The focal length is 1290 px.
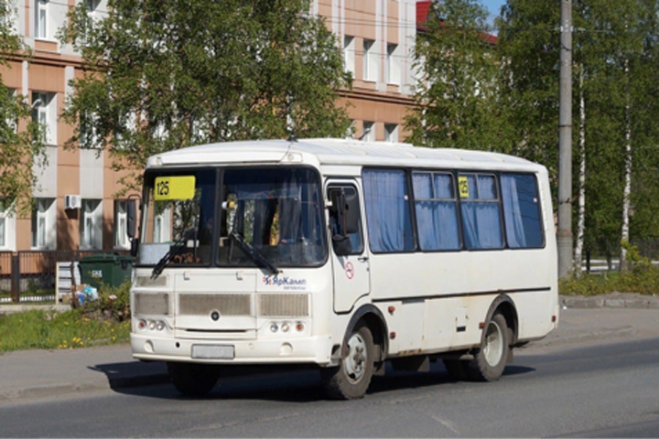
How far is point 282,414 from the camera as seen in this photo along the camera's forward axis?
1209 centimetres

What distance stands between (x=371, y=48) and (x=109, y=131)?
28.2m

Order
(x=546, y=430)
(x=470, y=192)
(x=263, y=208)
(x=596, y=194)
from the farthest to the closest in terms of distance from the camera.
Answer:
1. (x=596, y=194)
2. (x=470, y=192)
3. (x=263, y=208)
4. (x=546, y=430)

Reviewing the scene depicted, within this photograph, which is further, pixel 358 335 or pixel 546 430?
pixel 358 335

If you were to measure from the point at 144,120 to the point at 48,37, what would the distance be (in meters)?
15.3

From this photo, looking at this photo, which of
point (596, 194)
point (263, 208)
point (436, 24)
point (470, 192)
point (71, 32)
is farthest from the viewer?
point (596, 194)

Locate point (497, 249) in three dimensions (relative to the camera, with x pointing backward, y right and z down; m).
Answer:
(-16.11, 2.09, 0.37)

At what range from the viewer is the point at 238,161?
1323 centimetres

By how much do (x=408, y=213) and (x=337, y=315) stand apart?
6.89 ft

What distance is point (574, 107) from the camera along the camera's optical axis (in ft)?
178

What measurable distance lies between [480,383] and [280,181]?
163 inches

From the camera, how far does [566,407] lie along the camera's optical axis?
12.8 meters

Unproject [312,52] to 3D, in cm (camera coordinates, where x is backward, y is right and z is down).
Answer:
(-2780, -36, -359)

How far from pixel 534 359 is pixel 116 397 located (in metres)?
7.75

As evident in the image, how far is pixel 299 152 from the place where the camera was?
514 inches

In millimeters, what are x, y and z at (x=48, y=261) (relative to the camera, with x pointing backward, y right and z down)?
(-40500, -8811, 1304)

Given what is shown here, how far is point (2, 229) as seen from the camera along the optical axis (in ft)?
138

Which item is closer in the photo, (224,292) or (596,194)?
(224,292)

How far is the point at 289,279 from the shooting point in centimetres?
1277

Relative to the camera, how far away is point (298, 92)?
90.8ft

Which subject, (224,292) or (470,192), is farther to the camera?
(470,192)

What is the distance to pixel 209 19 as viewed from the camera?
2681 cm

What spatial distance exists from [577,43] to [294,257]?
142ft
